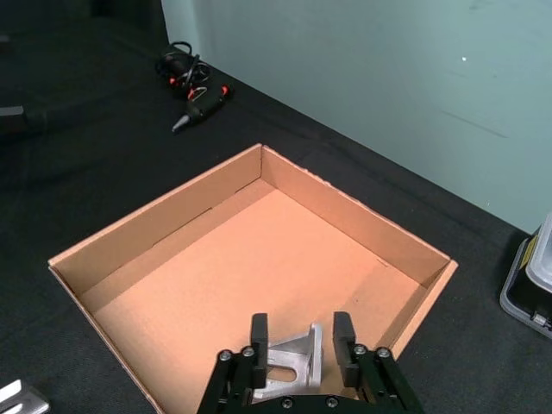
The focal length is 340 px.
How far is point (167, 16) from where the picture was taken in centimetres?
90.9

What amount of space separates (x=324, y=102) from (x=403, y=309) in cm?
60.8

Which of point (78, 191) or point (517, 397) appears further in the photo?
point (78, 191)

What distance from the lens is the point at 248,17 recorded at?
815 millimetres

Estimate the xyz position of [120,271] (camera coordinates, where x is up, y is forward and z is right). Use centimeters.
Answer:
(-5.0, 26.5, -12.1)

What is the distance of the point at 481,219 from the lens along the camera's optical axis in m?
0.336

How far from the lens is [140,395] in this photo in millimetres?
206

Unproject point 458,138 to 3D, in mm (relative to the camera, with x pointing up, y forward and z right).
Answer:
(123, 597, 324)

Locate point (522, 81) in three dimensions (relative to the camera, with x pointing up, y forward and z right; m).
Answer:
(0.184, 0.491, 0.360)

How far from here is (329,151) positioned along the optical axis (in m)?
0.398

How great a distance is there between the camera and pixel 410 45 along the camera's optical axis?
57.8 centimetres

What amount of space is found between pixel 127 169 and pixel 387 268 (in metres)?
0.274

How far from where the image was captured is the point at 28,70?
488mm

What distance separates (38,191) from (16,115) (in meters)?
0.098

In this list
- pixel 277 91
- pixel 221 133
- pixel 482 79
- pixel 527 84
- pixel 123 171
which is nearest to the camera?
pixel 123 171

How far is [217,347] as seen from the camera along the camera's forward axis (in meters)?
0.229

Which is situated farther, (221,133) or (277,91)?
(277,91)

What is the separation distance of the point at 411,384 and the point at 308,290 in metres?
0.093

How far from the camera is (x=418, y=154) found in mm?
670

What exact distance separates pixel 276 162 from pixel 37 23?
633 mm

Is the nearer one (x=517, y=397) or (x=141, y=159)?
(x=517, y=397)

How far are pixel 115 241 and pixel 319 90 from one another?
2.079ft

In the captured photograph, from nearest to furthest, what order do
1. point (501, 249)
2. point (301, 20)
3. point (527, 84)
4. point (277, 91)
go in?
point (501, 249)
point (527, 84)
point (301, 20)
point (277, 91)
